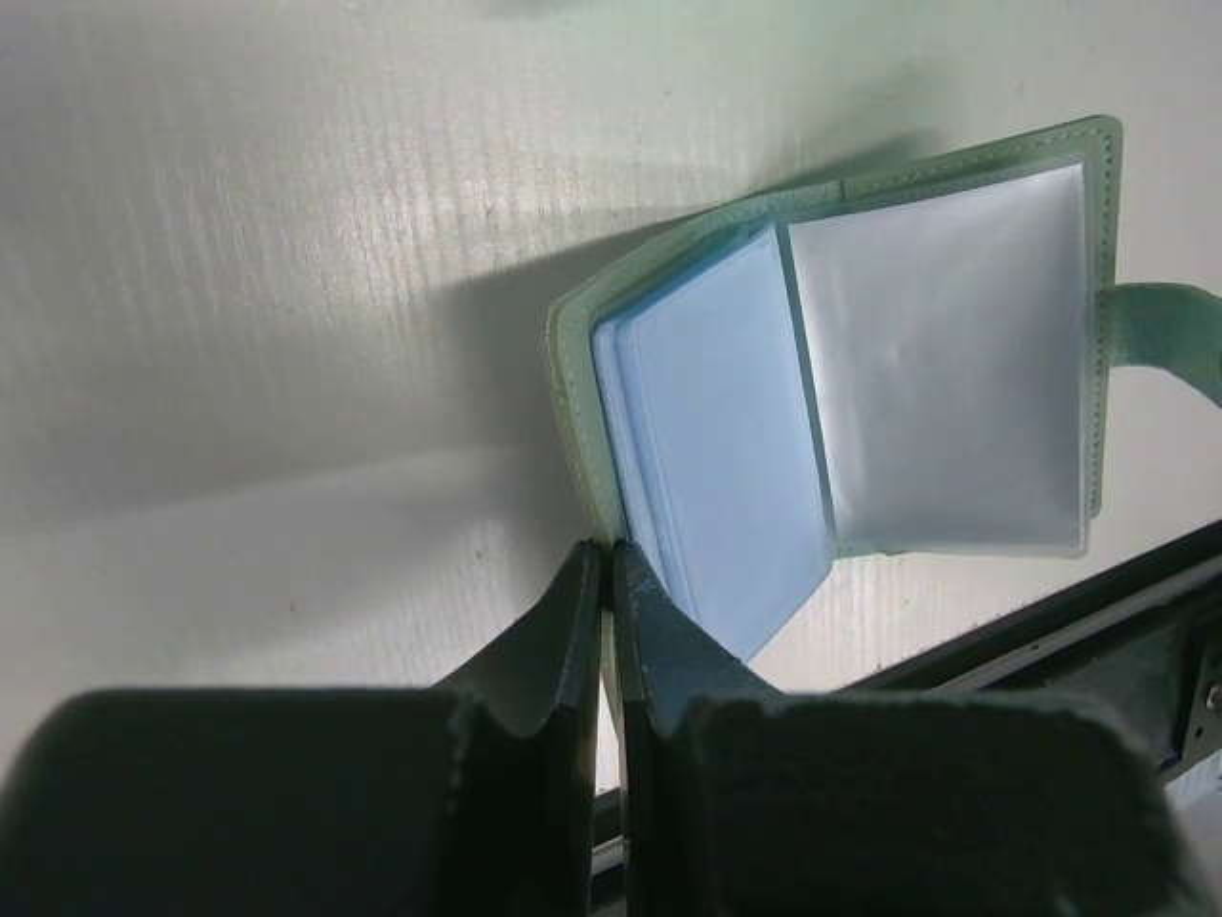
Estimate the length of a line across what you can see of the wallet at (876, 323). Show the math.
Physical size ≈ 9.8 cm
Edges: (833, 182), (947, 551)
Apparent size = √((947 - 833)² + (551 - 182)²) = 386 px
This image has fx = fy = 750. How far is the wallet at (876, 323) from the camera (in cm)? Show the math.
Depth = focal length · physical size / apparent size = 750 · 9.8 / 386 = 19.0 cm
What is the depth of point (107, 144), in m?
0.122
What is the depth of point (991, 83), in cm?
19.2
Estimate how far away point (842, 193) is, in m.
0.165
